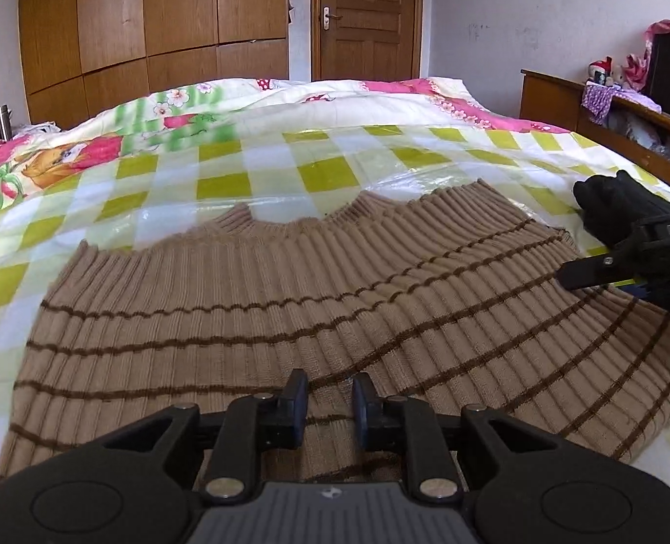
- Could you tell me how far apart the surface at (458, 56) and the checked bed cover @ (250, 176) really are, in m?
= 2.58
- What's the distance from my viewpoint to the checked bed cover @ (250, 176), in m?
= 0.38
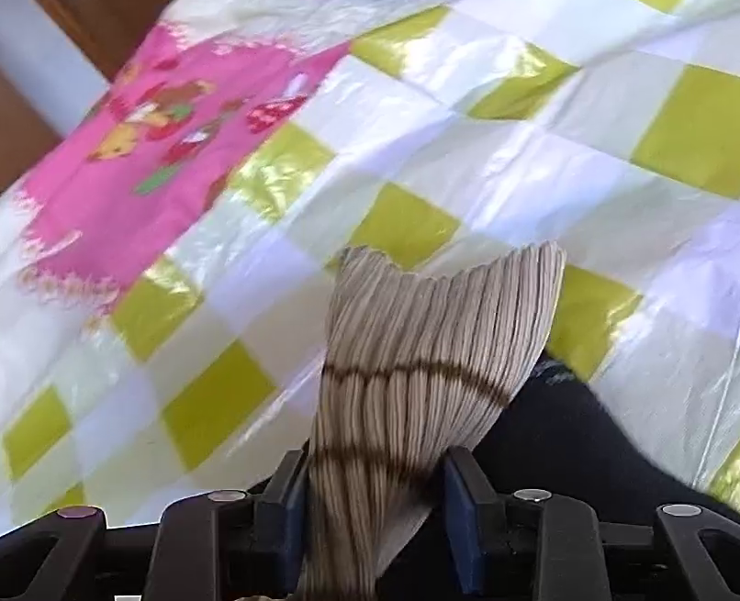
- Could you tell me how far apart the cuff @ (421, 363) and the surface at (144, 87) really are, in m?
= 0.76
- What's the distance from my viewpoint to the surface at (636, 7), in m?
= 0.31
